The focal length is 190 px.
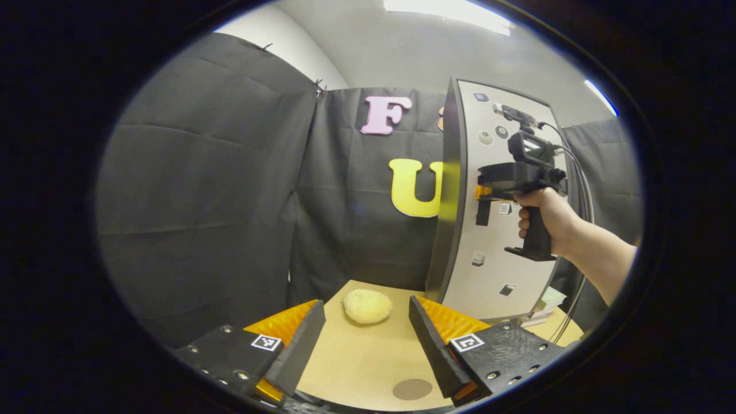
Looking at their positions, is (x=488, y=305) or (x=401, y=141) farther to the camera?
(x=401, y=141)

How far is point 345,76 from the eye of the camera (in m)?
2.159

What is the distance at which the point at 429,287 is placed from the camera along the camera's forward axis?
608mm

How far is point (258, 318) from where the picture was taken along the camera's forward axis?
708mm

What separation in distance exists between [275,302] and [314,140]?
112.6 cm

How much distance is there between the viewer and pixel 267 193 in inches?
31.97

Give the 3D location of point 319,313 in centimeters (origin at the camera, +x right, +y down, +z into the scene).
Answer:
(-4.1, 9.9, 13.0)

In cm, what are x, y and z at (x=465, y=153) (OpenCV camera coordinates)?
(25.1, -16.6, 40.3)

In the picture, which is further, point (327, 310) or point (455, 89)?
point (327, 310)

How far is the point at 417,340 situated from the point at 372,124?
3.993 ft

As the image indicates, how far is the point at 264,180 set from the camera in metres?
0.787

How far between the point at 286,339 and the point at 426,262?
0.885 m

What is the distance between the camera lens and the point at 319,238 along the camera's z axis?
1005 mm

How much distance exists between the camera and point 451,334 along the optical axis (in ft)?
0.256

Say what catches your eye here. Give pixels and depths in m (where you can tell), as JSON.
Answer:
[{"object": "round brown coaster", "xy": [412, 389]}, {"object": "wooden table", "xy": [356, 362]}, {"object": "cabinet", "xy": [473, 226], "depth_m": 0.390}]

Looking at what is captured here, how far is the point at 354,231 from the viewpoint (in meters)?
0.958

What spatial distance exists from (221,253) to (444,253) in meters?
0.852

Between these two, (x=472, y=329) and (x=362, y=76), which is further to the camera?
(x=362, y=76)
